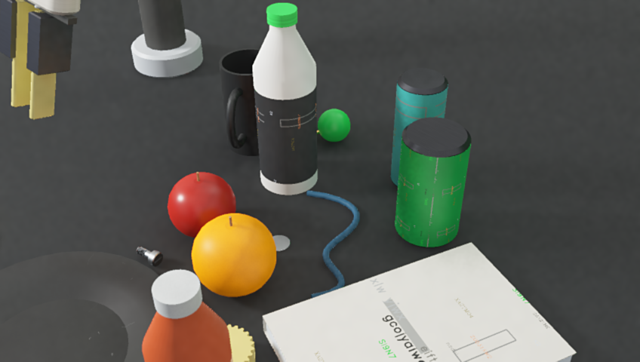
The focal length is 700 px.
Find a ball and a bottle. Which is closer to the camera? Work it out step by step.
Ball: pixel (333, 125), depth ≈ 84.5 cm
Bottle: pixel (286, 105), depth ≈ 71.8 cm
Depths: 71.8 < 84.5
Answer: bottle
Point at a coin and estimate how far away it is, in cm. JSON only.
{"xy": [281, 243], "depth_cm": 72.2}
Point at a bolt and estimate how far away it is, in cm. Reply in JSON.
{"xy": [151, 256], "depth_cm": 69.1}
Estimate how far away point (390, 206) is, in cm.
77.1
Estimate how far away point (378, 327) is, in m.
0.607
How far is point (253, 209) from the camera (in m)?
0.769
